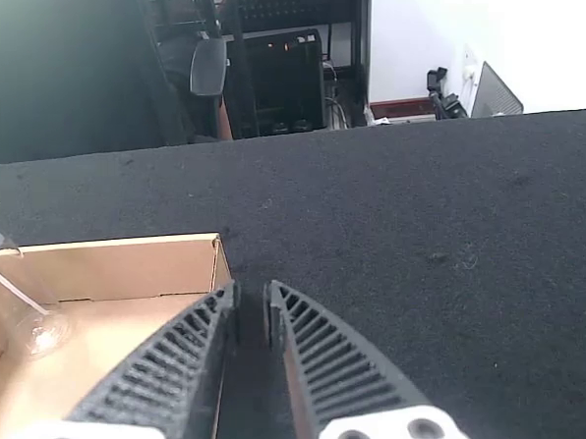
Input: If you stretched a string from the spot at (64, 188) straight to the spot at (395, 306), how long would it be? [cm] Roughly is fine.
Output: roughly 30 cm
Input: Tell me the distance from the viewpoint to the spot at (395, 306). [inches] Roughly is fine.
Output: That's 11 in.
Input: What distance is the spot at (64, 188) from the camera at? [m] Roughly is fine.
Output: About 0.39 m.
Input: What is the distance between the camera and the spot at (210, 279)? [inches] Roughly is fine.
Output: Roughly 11 in from the viewpoint.
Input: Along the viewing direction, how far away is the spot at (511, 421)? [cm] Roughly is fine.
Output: Depth: 22 cm.
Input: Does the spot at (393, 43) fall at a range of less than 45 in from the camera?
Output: no
